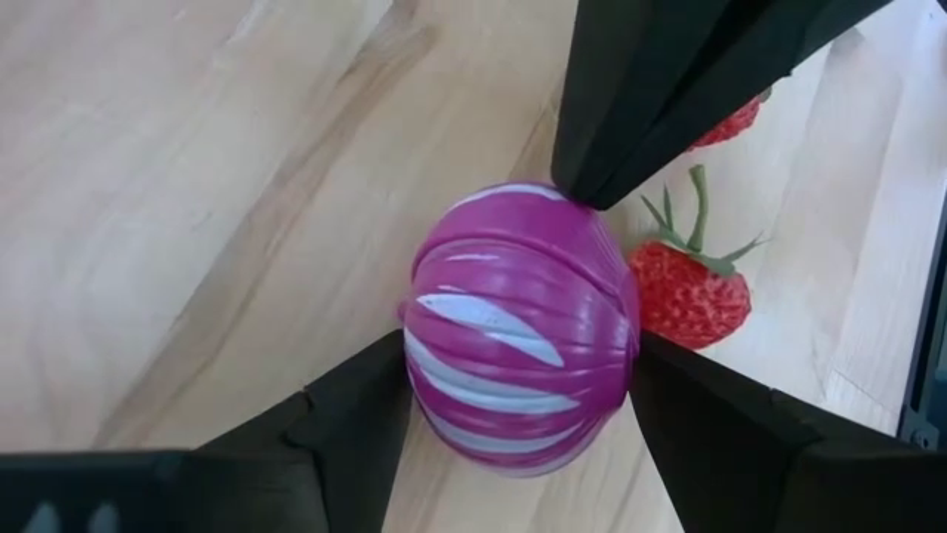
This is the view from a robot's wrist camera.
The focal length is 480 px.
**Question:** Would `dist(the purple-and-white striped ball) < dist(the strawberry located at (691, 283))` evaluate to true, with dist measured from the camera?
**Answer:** yes

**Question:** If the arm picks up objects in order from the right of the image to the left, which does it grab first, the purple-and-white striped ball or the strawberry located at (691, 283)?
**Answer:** the strawberry

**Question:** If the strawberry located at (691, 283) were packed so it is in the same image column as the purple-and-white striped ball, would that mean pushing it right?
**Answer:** no

